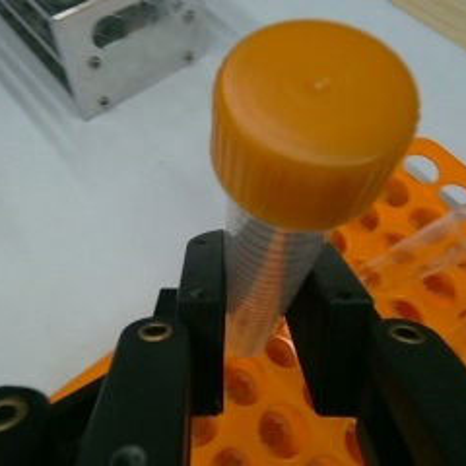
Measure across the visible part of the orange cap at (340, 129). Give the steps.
Actual span ≈ 1.9 cm
Endpoints: (215, 113), (409, 138)
Apparent span = sqrt((409 - 215)^2 + (138 - 113)^2) = 196 px
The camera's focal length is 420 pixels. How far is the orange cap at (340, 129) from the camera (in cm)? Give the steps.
Distance = focal length * actual span / apparent span = 420 * 1.9 / 196 = 4.1 cm
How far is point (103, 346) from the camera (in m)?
0.210
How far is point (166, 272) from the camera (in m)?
0.228
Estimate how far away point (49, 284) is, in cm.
22.4
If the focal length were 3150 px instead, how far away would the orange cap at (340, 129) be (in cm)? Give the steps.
Distance = focal length * actual span / apparent span = 3150 * 1.9 / 196 = 30.5 cm
